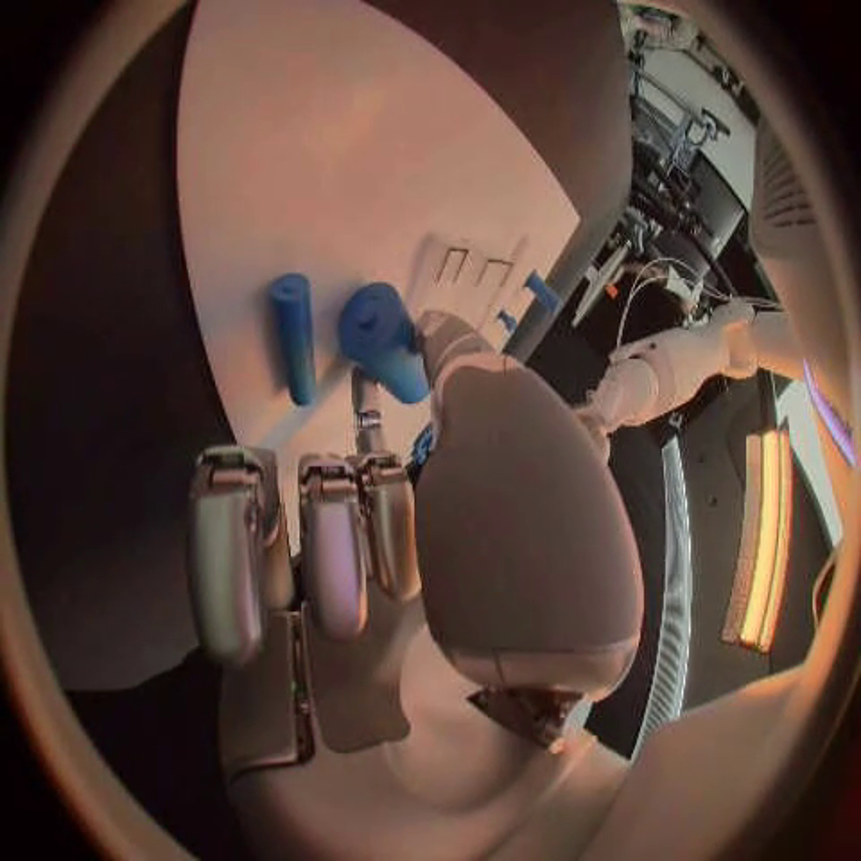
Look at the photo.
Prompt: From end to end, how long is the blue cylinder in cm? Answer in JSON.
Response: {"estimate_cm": 4.8}

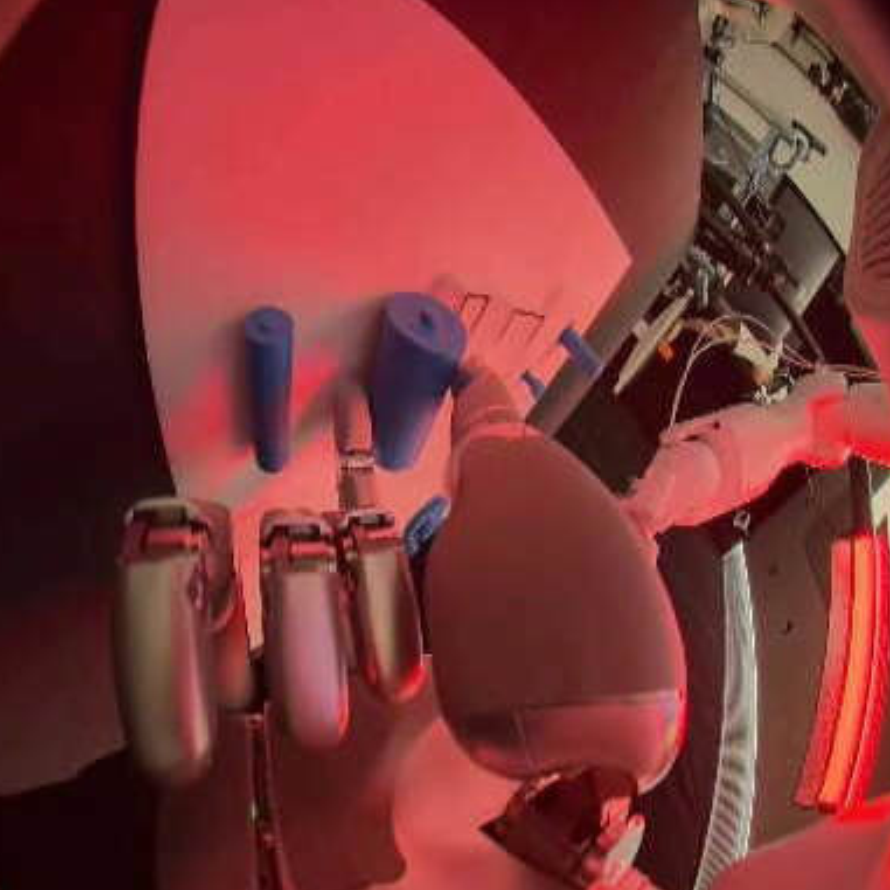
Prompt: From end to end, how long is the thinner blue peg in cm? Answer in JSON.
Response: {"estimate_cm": 5.0}

